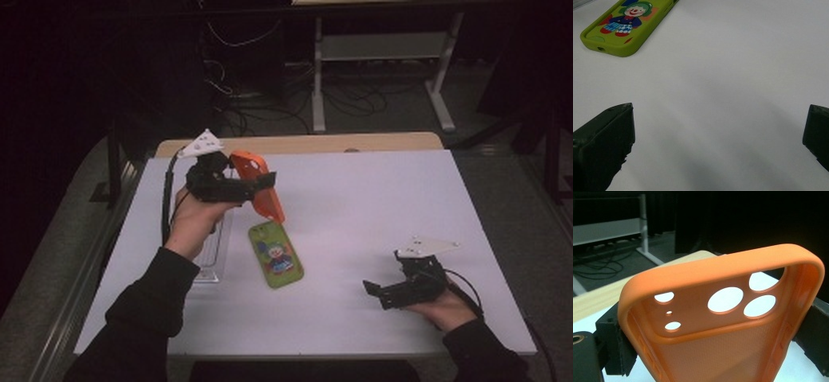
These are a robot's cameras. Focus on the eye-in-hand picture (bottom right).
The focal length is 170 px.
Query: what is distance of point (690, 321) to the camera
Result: 7.6 centimeters
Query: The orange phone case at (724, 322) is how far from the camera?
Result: 8.1 centimeters
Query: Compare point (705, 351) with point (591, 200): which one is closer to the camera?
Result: point (705, 351)
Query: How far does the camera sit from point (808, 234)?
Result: 92.0 centimeters
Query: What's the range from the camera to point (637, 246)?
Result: 202.1 centimeters
